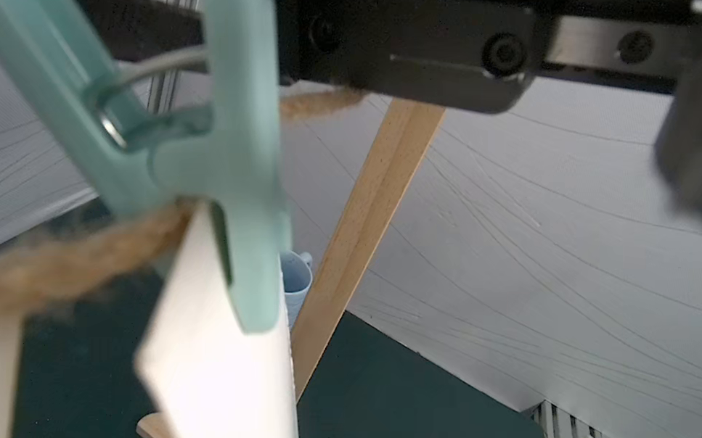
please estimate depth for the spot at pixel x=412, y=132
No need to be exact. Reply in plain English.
That's 26 centimetres.

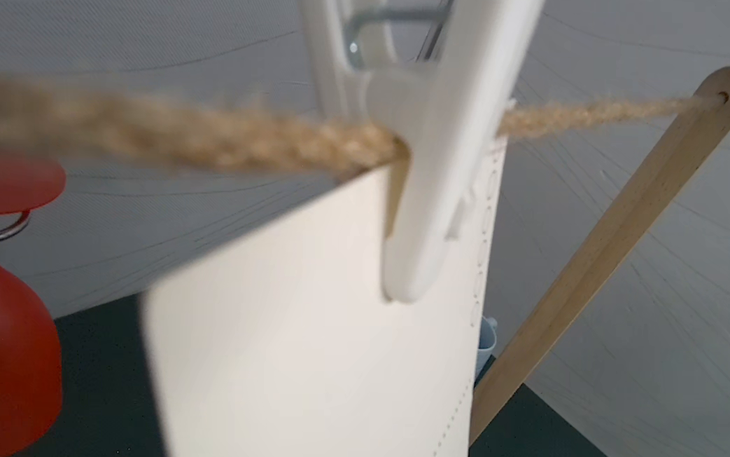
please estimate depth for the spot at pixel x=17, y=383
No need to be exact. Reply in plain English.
That's 26 centimetres.

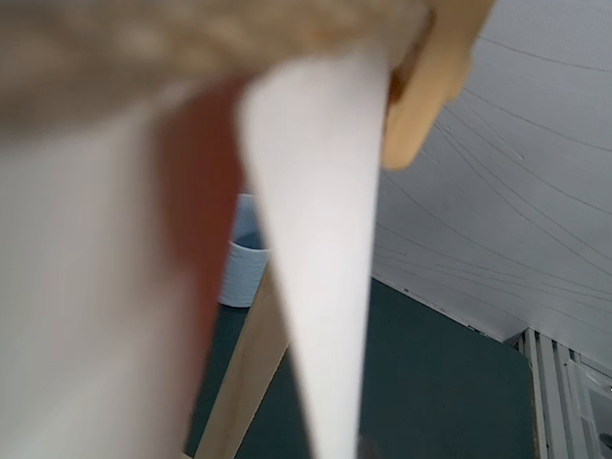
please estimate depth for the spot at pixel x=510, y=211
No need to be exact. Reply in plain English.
That's 61 centimetres.

